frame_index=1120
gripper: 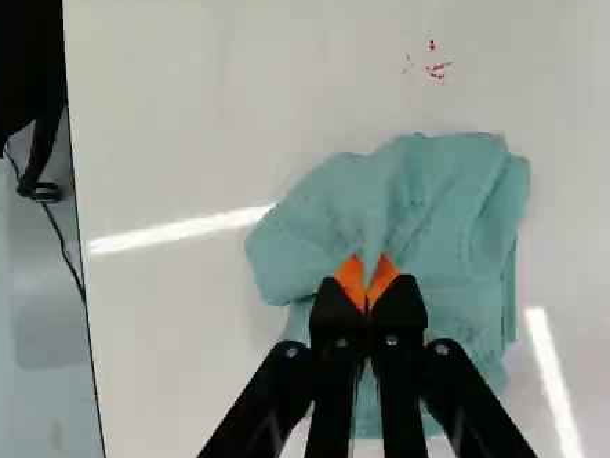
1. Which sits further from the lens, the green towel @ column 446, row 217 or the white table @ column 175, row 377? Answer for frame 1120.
white table
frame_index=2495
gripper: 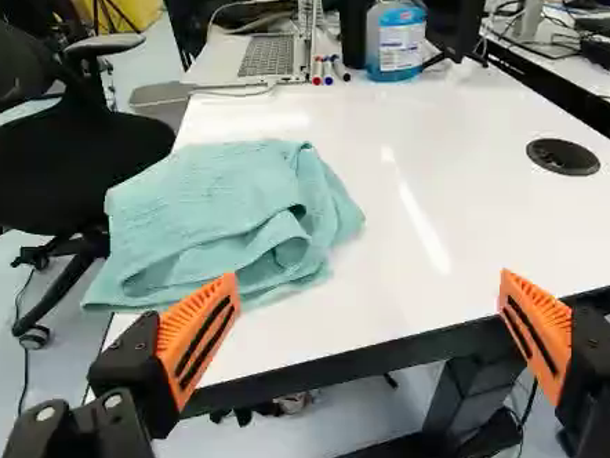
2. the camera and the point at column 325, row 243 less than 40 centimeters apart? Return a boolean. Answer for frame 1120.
true
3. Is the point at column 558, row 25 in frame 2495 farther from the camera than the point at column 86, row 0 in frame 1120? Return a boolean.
true
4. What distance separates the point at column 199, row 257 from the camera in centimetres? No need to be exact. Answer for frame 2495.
30
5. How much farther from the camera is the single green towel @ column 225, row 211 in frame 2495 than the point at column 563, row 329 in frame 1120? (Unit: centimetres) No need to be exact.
8
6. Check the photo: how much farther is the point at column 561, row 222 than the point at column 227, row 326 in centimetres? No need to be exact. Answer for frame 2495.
11
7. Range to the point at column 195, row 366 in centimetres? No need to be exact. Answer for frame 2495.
15
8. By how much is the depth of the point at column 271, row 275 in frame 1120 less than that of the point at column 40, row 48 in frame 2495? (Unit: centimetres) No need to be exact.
84
